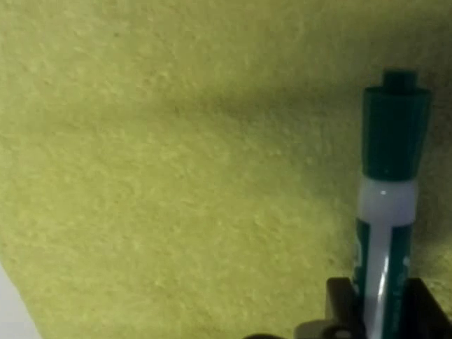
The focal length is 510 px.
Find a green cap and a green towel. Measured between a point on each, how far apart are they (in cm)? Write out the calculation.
Green cap: at (394, 102), depth ≈ 13.5 cm
Green towel: at (139, 111), depth ≈ 18.3 cm
Difference across the image ≈ 8.1 cm
Depth difference = 18.3 − 13.5 = 4.8 cm
Straight-line distance = √(difference across the image² + depth difference²) = √(8.1² + 4.8²) = 9.4 cm
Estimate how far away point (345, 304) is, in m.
0.147
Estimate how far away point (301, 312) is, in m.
0.208
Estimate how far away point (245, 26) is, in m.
0.162
